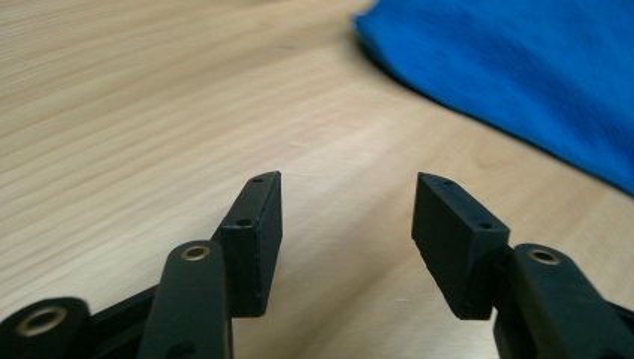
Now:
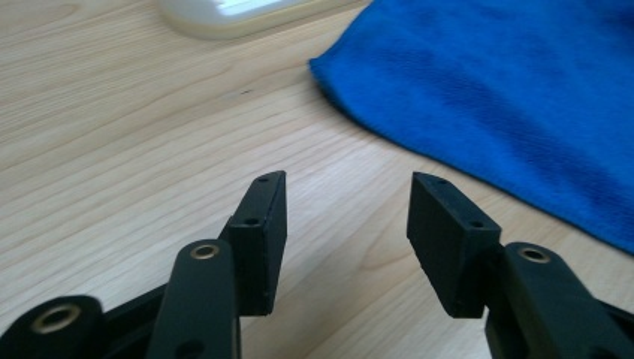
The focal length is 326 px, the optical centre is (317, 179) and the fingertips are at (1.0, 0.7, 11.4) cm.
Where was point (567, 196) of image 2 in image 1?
[604, 159]
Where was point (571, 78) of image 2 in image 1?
[606, 40]
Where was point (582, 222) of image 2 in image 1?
[621, 181]
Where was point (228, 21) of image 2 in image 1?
out of view
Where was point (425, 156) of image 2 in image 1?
[467, 115]
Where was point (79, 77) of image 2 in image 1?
[126, 26]
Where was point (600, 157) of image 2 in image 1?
out of view
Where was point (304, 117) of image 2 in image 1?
[345, 72]
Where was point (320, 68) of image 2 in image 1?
[366, 26]
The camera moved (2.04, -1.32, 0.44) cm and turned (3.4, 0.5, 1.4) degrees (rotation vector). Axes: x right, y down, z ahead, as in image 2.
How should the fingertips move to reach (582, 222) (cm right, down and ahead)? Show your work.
In image 1: (621, 181)
Lens distortion: small
Without the rotation = (621, 181) rotated by (-3.4, -0.5, -1.4) degrees = (616, 193)
Disparity in x = 616 - 582 = 34 px
Pixels from centre = 616 - 317 = 299 px
Depth = (focal length * move right - pixels from centre * move ahead) / disparity = (326 * 2.04 - 299 * 0.44) / 34 = (665.04 - 131.56) / 34 = 533.48 / 34 = 15.7 cm
Right of the camera = (x - centre x) * depth / focal length = (582 - 317) * 15.7 / 326 = 12.8 cm
Down from the camera = (y - centre y) * depth / focal length = (222 - 179) * 15.7 / 326 = 2.1 cm
From the fingertips = (right, down, depth) - fingertips = (12.8, 2.1, 15.7) - (1.0, 0.7, 11.4) = (11.8, 1.4, 4.3) cm
Would closing now pinch that exact spot? no
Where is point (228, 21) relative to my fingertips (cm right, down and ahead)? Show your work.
In image 1: out of view, so can't triangulate
Estimated depth ≈ 18.6 cm
Right of the camera = (x - centre x) * depth / focal length = (228 - 317) * 18.6 / 326 = -5.1 cm
Down from the camera = (y - centre y) * depth / focal length = (21 - 179) * 18.6 / 326 = -9.0 cm
From the fingertips = (right, down, depth) - fingertips = (-5.1, -9.0, 18.6) - (1.0, 0.7, 11.4) = (-6.1, -9.7, 7.2) cm
Would closing now pinch that exact spot? no
